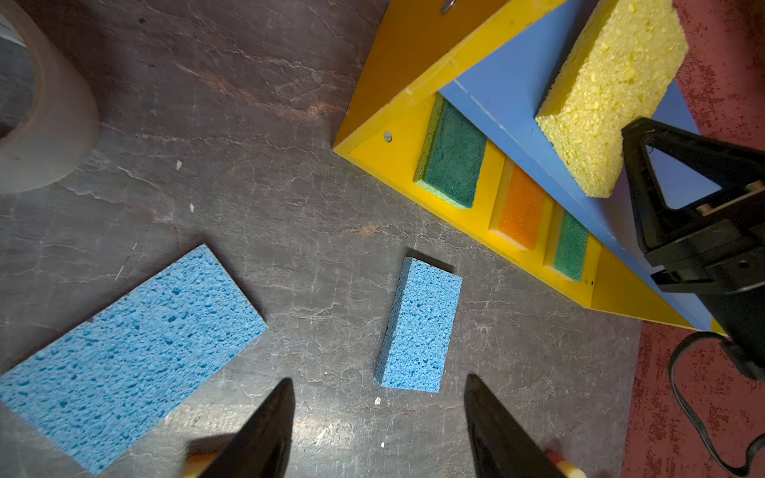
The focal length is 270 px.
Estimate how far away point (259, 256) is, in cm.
21.8
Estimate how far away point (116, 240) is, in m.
0.176
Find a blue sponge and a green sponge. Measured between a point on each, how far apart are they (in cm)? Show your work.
Blue sponge: at (104, 382), depth: about 16.3 cm
Green sponge: at (447, 173), depth: about 27.7 cm
Difference across the image: about 27.7 cm
Depth difference = 27.7 - 16.3 = 11.4 cm
Total distance = sqrt(difference across the image^2 + depth difference^2) = sqrt(27.7^2 + 11.4^2) = 30.0 cm
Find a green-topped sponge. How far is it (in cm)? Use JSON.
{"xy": [567, 241], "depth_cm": 39.0}
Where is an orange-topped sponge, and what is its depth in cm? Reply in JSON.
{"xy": [516, 216], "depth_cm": 33.2}
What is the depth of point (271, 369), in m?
0.222
